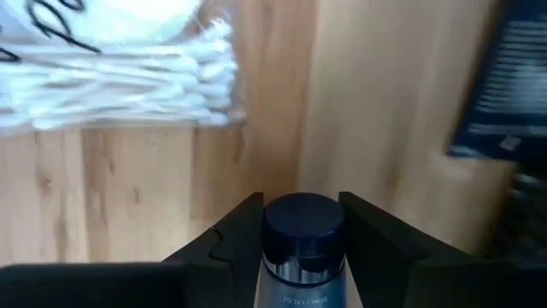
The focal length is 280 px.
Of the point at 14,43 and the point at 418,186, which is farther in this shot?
the point at 418,186

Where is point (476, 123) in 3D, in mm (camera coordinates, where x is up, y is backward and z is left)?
(11, -102, -72)

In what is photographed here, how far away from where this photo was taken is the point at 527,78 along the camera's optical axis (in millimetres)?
93

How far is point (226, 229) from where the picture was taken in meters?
0.07

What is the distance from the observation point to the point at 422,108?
0.11 m

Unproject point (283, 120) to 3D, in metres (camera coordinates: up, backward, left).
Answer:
(0.013, -0.107, -0.001)

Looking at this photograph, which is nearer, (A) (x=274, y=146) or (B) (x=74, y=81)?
(B) (x=74, y=81)

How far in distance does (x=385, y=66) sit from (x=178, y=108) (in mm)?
76

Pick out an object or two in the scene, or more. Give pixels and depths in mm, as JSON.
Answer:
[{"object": "dark packet", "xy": [504, 85], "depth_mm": 95}, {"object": "dark navy cap", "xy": [302, 229], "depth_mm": 82}]

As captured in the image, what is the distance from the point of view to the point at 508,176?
0.11 metres

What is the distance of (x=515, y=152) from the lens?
10.6 centimetres

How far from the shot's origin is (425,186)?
0.11 metres

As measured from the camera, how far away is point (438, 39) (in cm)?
10.2

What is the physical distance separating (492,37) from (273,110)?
0.08m

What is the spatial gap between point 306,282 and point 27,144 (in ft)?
0.38

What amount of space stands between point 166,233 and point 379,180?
91 mm

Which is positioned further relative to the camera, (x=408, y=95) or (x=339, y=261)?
(x=408, y=95)

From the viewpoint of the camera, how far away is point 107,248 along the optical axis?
11.7cm
